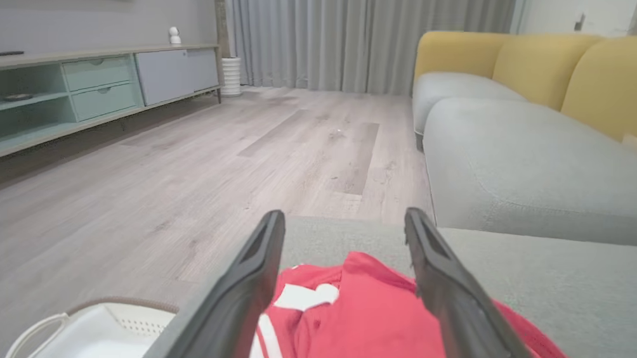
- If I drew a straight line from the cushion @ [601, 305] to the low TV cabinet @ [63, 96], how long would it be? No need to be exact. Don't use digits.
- Two hundred eight centimetres
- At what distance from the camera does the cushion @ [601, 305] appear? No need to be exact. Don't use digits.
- Twenty-seven centimetres
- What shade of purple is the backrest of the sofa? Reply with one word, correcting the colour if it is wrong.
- Yellow
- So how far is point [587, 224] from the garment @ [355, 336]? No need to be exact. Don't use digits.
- Fifty-nine centimetres
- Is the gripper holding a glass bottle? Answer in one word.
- No
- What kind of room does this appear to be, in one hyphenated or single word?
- Living-room
